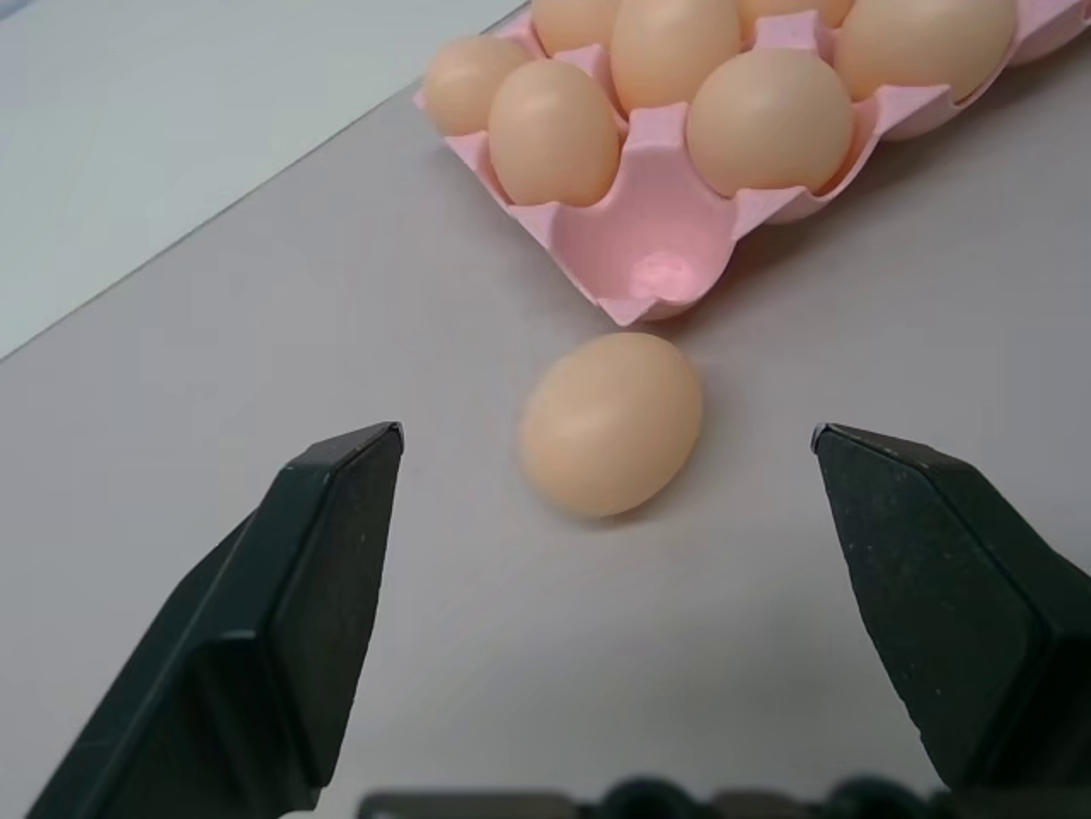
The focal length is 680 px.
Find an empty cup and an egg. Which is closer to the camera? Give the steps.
Empty cup: at (657, 272), depth ~ 19.3 cm
Egg: at (611, 425), depth ~ 14.3 cm
Compare the depths: 14.3 < 19.3
Answer: egg
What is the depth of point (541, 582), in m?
0.146
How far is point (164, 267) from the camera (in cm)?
24.8
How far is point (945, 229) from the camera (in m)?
0.169
